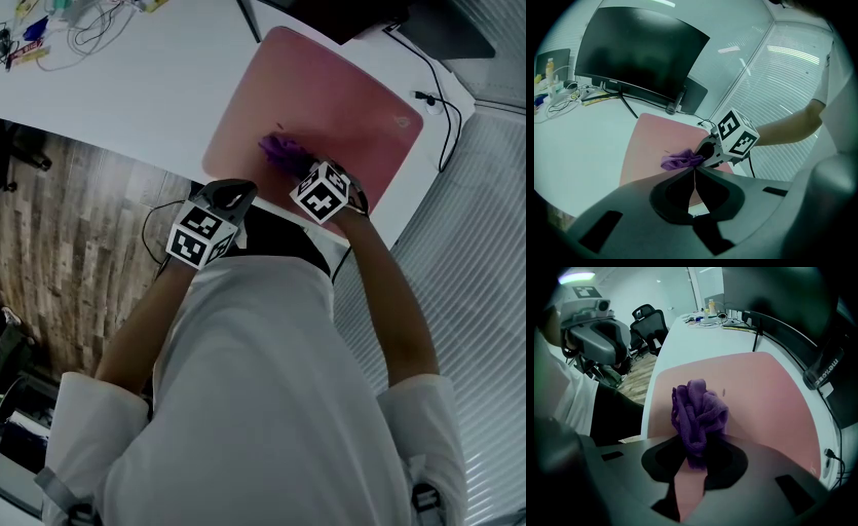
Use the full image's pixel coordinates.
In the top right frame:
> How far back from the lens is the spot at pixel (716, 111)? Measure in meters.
0.744 m
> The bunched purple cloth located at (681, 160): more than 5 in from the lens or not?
yes
